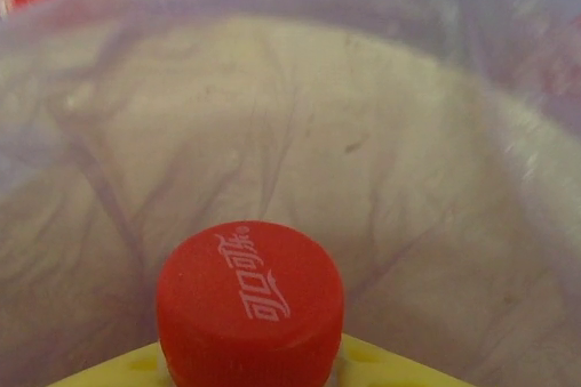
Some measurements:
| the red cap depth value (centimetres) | 6 |
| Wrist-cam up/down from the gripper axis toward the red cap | up |
